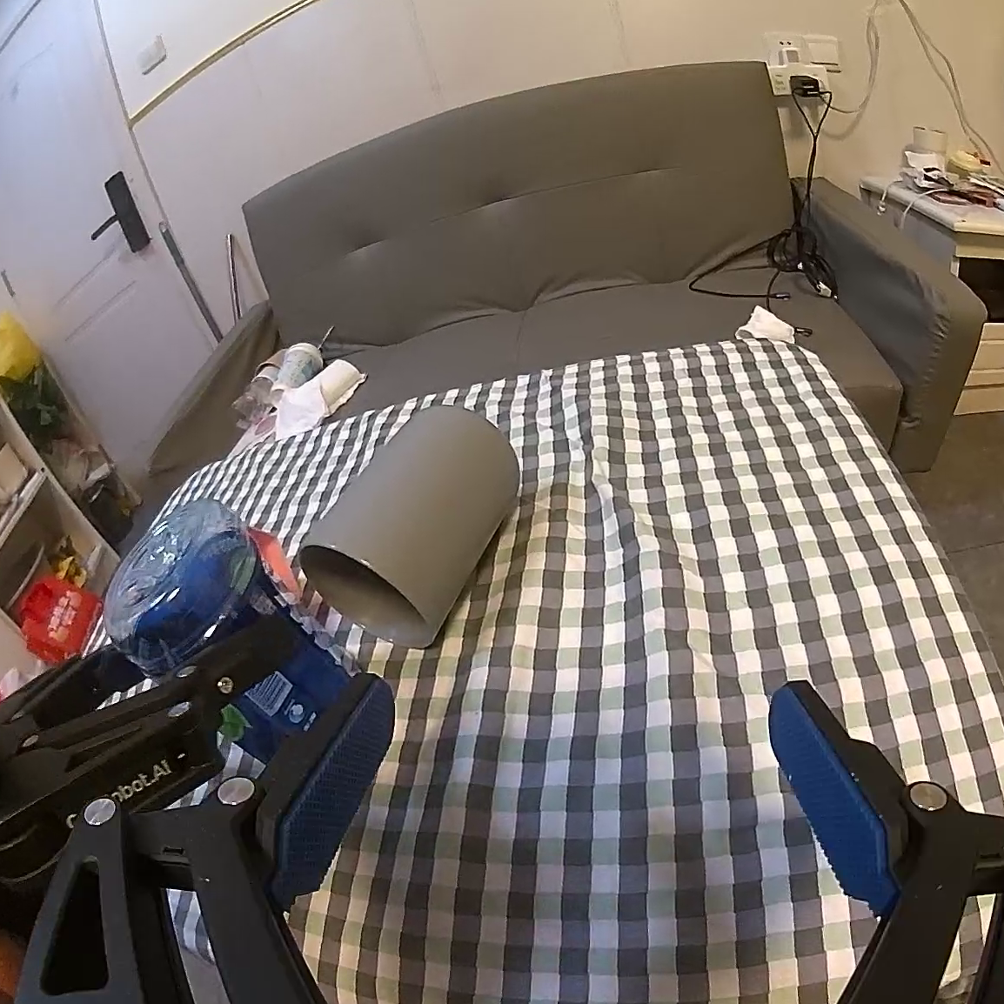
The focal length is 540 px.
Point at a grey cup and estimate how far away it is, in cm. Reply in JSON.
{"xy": [398, 545], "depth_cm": 20.0}
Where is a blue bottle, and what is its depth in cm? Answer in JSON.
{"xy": [194, 581], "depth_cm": 14.1}
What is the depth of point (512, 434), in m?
0.332
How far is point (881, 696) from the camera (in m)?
0.173
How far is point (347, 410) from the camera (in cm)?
87.4
